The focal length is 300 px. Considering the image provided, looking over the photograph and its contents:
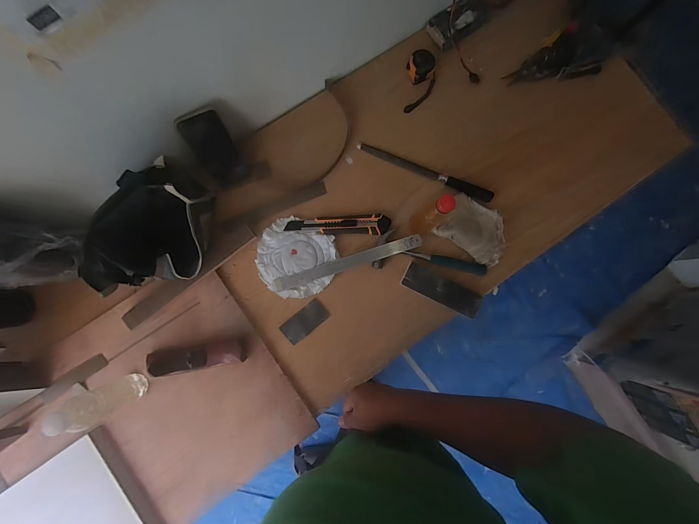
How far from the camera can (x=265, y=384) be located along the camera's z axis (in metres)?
0.633

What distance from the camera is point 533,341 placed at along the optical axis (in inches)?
51.00

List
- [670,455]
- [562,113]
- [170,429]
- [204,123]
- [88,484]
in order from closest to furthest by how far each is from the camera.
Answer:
[204,123] → [170,429] → [562,113] → [88,484] → [670,455]

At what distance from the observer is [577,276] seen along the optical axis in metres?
1.328

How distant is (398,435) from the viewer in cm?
47.2

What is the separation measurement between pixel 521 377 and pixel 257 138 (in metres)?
1.348

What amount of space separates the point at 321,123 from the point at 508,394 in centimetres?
125.9

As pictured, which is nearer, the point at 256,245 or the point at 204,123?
the point at 204,123

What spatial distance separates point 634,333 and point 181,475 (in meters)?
1.638

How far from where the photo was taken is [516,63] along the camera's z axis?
2.378 ft

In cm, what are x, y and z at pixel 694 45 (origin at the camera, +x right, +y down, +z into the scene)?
(133.9, -84.0, 117.0)

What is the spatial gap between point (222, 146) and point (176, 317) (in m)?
0.367

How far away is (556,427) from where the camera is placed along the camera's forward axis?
13.62 inches

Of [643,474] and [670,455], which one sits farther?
[670,455]

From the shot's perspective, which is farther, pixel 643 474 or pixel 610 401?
pixel 610 401

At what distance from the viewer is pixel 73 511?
29.71 inches

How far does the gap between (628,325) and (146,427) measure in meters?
1.708

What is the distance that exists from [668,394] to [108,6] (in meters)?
1.617

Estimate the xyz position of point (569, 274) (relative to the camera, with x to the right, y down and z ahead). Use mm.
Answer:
(967, 55, 1327)

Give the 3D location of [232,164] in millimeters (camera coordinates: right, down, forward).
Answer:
(-246, -206, 636)

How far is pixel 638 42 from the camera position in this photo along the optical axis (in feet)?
4.310

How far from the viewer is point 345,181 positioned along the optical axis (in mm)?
688

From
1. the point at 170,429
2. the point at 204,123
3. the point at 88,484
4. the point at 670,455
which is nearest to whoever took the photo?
the point at 204,123
